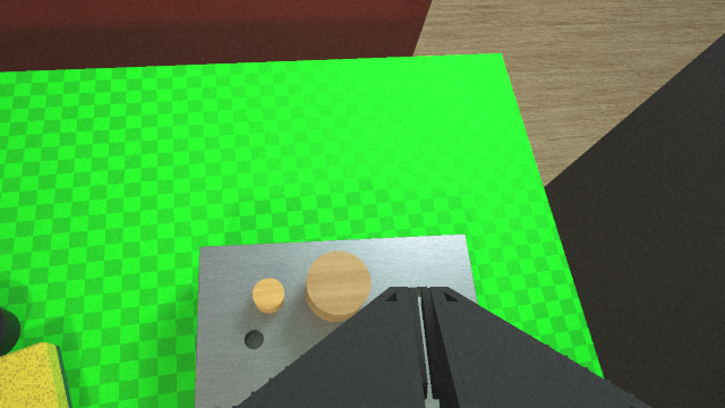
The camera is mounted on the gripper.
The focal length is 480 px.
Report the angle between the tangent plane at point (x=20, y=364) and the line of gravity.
90°.
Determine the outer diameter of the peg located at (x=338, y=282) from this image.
0.04 meters.
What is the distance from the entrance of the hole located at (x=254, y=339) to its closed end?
0.02 meters.
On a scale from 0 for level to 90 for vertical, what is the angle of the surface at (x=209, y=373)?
0°.
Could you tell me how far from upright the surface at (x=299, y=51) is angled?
0°.
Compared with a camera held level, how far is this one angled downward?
66°.
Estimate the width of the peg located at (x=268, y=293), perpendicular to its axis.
0.02 meters.
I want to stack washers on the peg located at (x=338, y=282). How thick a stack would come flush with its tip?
0.03 meters.
